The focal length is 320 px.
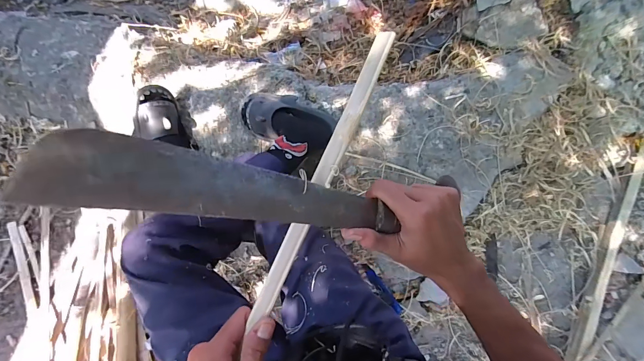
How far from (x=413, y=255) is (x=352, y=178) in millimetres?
625

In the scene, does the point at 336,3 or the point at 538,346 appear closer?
the point at 538,346

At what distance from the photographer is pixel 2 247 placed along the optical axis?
1.002 meters

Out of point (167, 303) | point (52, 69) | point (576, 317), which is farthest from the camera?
point (52, 69)

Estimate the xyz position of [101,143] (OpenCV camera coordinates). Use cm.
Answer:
(-12.9, -2.2, 18.8)

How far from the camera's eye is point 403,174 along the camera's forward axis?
932mm

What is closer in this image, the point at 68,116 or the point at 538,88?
the point at 538,88

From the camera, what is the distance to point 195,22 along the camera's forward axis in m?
1.419

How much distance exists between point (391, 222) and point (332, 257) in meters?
0.335

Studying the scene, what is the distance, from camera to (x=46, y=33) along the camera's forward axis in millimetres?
1126

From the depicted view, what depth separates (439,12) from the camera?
1.189m

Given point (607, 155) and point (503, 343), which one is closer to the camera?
point (503, 343)

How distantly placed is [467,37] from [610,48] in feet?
1.476

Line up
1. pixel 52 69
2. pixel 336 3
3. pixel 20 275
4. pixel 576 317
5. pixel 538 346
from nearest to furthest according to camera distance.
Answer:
pixel 538 346
pixel 576 317
pixel 20 275
pixel 52 69
pixel 336 3

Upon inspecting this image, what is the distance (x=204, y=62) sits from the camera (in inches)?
43.16

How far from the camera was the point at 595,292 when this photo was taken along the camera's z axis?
2.875 ft

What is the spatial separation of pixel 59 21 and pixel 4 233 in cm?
75.4

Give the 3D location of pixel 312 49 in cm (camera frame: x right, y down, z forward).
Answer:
(-3.7, -50.3, 124.2)

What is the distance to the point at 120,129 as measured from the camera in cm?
109.4

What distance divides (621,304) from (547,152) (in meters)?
0.449

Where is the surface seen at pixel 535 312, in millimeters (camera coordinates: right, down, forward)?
(569, 353, 862)

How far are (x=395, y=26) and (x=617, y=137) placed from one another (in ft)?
2.772

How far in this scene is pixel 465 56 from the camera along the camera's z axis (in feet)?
3.602
